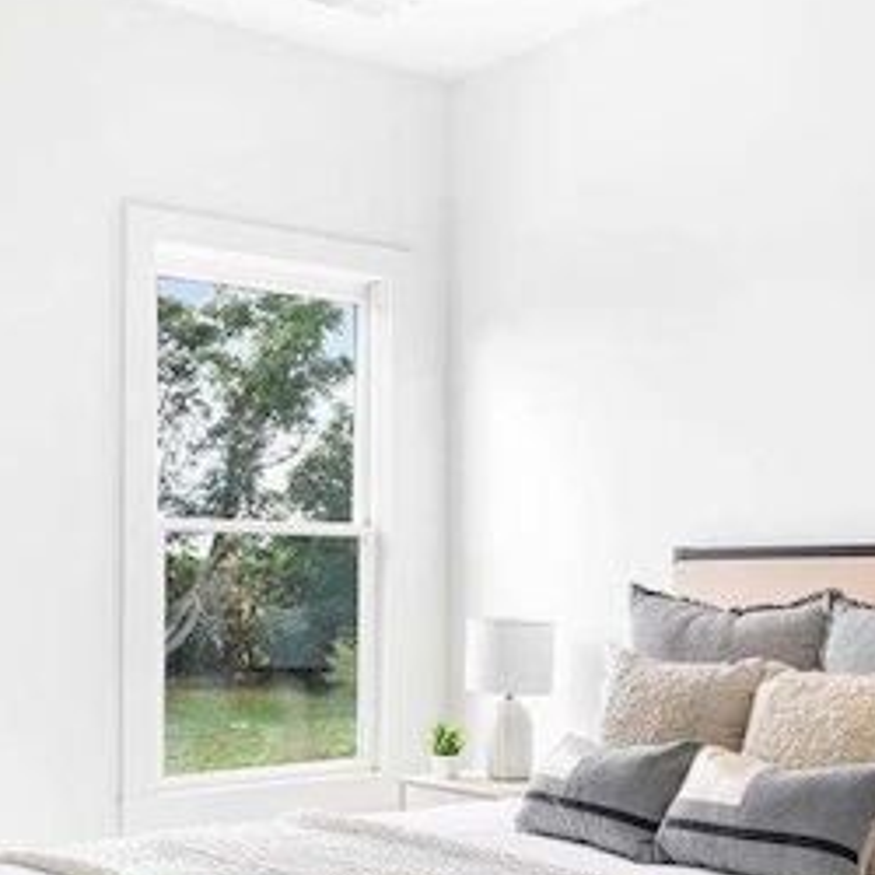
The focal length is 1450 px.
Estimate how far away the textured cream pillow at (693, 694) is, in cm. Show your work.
Edge pixels: (616, 658), (784, 667)
Real span ≈ 34.1 cm
Span in the image = √((784 − 616)² + (667 − 658)²) = 168 px
Distance from the camera = focal length × real span / span in the image = 1450 × 34.1 / 168 = 294.3 cm
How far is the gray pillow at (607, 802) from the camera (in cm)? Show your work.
Edge pixels: (515, 824), (700, 747)
Real span ≈ 38.7 cm
Span in the image = √((700 − 515)² + (824 − 747)²) = 200 px
Distance from the camera = focal length × real span / span in the image = 1450 × 38.7 / 200 = 280.6 cm
